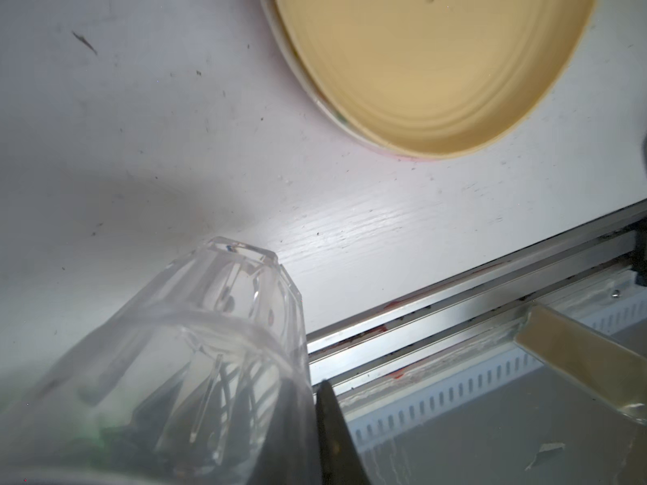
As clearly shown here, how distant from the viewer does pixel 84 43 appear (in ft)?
0.424

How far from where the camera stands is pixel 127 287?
6.57 inches

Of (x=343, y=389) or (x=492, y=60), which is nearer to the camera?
(x=492, y=60)

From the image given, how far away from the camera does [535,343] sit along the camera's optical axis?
0.258m

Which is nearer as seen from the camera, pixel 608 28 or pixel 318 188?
pixel 318 188

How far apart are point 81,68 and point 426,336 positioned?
0.298 m

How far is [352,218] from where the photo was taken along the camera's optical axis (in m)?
0.201

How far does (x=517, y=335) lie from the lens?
10.76 inches

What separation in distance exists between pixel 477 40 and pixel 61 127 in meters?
0.244

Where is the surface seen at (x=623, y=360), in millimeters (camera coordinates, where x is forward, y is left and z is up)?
(211, -212, -78)

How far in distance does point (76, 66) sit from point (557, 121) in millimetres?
332

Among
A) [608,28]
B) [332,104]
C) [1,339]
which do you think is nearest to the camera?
[332,104]

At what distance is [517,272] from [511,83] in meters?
0.160

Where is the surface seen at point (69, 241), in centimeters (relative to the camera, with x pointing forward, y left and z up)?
(15.0, 15.0, 0.1)

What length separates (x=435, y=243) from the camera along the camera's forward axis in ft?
0.751

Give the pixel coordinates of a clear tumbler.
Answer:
(212, 357)

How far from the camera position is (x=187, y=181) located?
0.161 m

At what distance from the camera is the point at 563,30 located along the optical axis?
0.568 feet
